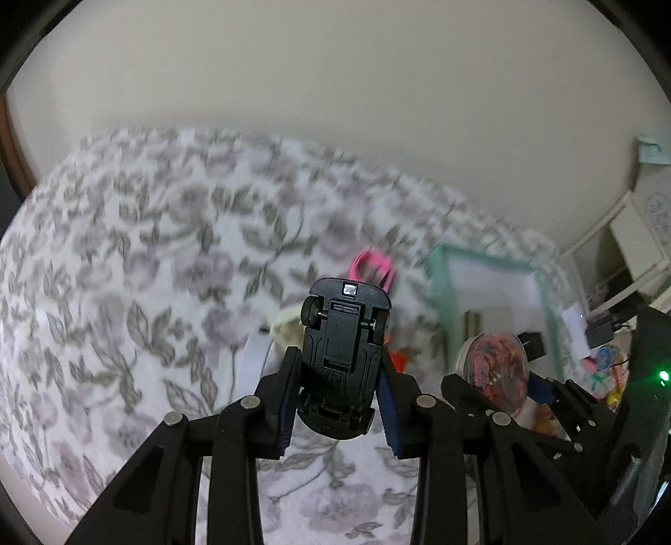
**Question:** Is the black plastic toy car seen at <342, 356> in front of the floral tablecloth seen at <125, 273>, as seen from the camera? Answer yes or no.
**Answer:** Yes

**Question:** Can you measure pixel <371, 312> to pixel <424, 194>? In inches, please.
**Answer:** approx 14.8 inches

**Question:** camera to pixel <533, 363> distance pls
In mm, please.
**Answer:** Depth: 295 millimetres.

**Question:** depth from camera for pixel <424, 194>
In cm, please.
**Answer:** The depth is 40.3 centimetres.

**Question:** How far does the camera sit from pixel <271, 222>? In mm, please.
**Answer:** I'd say 308 millimetres.

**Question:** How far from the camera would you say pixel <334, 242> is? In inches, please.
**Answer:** Roughly 12.4 inches.

